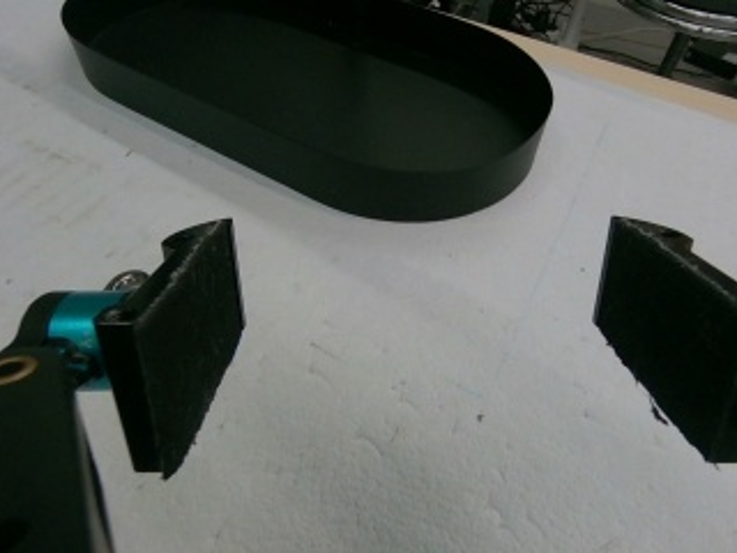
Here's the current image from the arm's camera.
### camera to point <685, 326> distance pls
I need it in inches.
Maybe 3.3 inches.

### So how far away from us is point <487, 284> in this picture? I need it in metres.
It's 0.210 metres away.

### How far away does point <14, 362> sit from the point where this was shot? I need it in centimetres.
Estimated at 6.8 centimetres.

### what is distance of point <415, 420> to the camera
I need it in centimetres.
Roughly 17.0 centimetres.

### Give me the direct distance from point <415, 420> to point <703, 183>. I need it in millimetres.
Somewhere around 211 millimetres.

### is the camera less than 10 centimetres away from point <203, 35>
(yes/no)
No.

